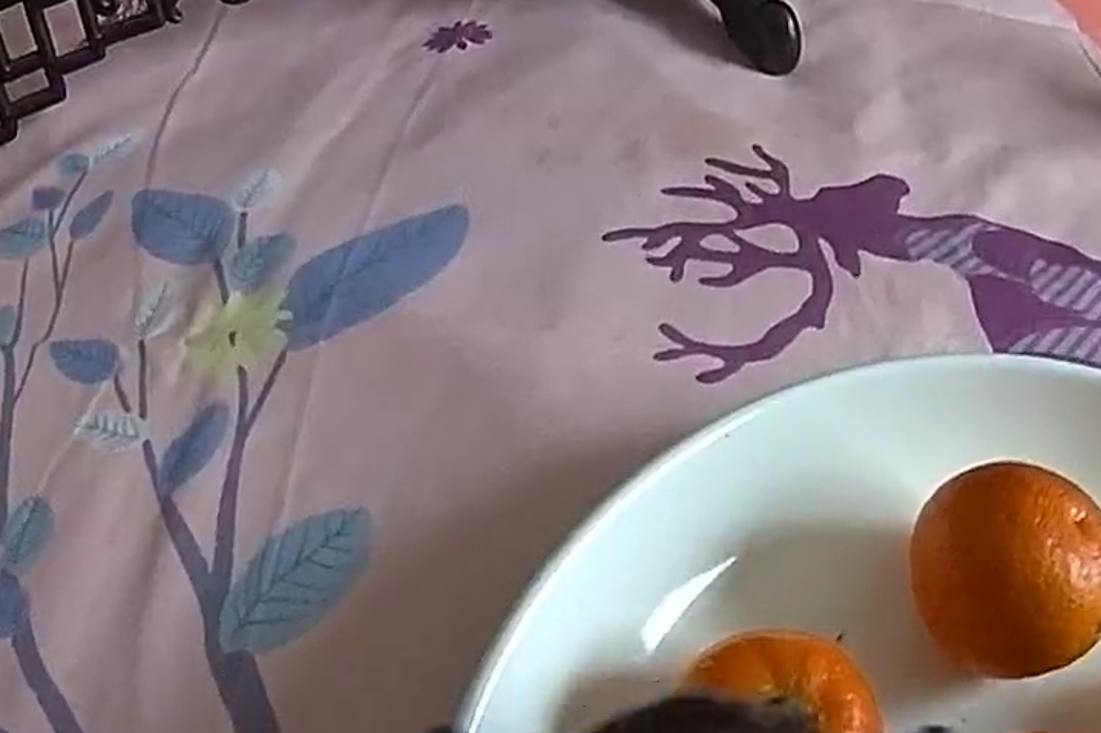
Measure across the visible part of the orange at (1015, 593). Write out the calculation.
Actual size ≈ 4.3 cm
Opposite edges: (1015, 462), (1015, 677)
Size in the image = 677 - 462 = 215 px
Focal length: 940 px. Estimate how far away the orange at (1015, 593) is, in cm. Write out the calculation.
Depth = focal length × actual size / size in the image = 940 × 4.3 / 215 = 18.8 cm
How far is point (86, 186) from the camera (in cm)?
27.0
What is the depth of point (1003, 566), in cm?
17.5
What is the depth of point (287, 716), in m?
0.19
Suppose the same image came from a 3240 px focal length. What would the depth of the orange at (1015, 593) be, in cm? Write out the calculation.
Depth = focal length × actual size / size in the image = 3240 × 4.3 / 215 = 64.8 cm
